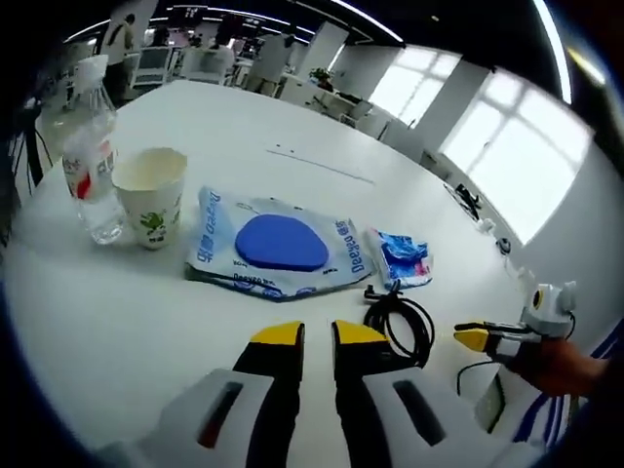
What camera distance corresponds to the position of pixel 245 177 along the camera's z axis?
303 millimetres

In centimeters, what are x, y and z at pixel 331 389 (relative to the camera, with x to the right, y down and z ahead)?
(1.3, 14.8, 15.2)

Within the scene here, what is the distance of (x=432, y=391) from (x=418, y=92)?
4.163 meters

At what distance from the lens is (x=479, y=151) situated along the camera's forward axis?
1898 millimetres

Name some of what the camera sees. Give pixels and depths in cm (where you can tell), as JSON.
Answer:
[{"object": "small blue packet", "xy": [402, 259], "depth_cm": 31.0}, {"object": "glossy pouch", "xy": [279, 244], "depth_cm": 22.9}, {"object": "clear plastic bottle", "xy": [86, 160]}, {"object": "smooth white desk", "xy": [292, 127], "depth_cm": 56.3}, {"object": "paper cup", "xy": [152, 195], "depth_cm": 11.4}]

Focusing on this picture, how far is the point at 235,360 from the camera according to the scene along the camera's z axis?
0.453 ft

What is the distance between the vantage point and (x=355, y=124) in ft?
9.317

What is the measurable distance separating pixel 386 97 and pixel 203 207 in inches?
180.28

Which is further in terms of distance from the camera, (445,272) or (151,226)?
(445,272)

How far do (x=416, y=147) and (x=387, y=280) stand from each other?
1824 millimetres

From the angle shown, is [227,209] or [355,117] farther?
[355,117]

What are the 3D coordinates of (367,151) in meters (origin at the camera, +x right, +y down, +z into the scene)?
(0.187, -0.309, 0.735)

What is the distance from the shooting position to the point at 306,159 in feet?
1.451

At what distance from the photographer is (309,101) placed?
2.734m

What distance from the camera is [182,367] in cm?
11.2

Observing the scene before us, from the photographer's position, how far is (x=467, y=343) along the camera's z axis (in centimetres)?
18.6

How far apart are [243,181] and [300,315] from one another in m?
0.212

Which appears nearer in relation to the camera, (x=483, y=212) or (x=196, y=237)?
(x=196, y=237)
